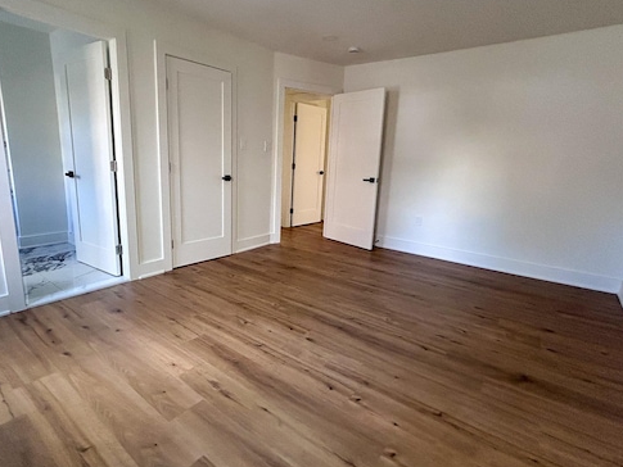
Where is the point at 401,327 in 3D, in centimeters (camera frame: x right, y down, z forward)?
(64, 68, 254)

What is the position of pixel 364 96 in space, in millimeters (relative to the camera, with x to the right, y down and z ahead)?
(655, -1754, 4391)

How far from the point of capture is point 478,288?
343 centimetres

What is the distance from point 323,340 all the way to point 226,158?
2364mm

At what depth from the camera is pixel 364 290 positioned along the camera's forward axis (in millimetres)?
3194

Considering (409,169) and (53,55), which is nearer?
(53,55)

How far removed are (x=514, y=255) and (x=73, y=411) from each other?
4.10 metres

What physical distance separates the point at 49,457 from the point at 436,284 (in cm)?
314

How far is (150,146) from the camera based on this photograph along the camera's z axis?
301 cm

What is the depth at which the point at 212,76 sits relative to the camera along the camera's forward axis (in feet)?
11.2

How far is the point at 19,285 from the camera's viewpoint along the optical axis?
235cm

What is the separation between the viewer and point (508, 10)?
2.84 meters

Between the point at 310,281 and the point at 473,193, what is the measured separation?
2.20 meters

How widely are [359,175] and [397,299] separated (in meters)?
2.06

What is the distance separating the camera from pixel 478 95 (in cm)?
387

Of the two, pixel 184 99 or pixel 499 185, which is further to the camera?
pixel 499 185

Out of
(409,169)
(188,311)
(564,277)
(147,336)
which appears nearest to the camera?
(147,336)

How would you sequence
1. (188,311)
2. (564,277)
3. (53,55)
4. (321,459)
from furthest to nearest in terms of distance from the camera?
(564,277), (53,55), (188,311), (321,459)

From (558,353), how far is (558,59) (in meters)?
2.78

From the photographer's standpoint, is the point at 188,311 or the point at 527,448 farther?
the point at 188,311

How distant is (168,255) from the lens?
132 inches

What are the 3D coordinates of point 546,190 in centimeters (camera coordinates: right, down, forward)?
(237, -44, 363)

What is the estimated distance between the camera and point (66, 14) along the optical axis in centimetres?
231
